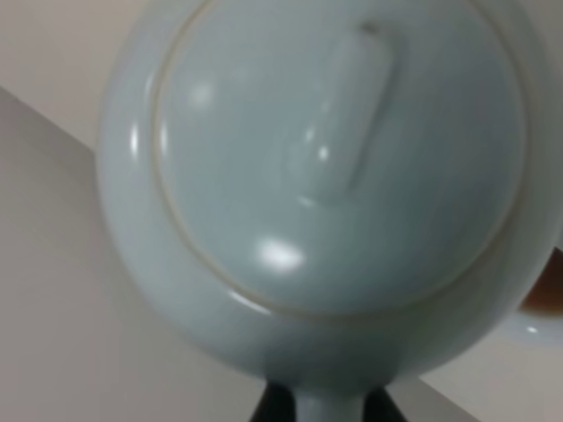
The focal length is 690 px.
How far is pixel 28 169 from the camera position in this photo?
1.536 feet

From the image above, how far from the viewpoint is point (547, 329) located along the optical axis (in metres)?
0.213

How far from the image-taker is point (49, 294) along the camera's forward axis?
431mm

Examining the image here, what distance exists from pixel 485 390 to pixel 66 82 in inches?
11.28

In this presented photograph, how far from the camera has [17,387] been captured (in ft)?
1.327

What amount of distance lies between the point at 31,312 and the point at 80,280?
3.4 centimetres

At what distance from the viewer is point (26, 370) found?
409mm

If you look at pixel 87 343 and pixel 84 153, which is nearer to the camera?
pixel 87 343

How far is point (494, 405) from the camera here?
35.4 centimetres

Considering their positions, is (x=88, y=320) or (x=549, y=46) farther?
(x=88, y=320)

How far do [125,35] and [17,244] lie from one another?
17.6cm

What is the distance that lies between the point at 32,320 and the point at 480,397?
265 mm

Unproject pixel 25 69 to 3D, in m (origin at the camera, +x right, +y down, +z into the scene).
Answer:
(-0.153, -0.085, 0.425)

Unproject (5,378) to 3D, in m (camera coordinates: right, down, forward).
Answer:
(-0.160, 0.097, 0.406)

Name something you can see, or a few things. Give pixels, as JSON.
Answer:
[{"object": "domed lid", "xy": [337, 137]}]

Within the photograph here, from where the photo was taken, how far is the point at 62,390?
0.406 m

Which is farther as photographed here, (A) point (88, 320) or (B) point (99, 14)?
(A) point (88, 320)

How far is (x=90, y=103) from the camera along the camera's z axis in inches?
15.94
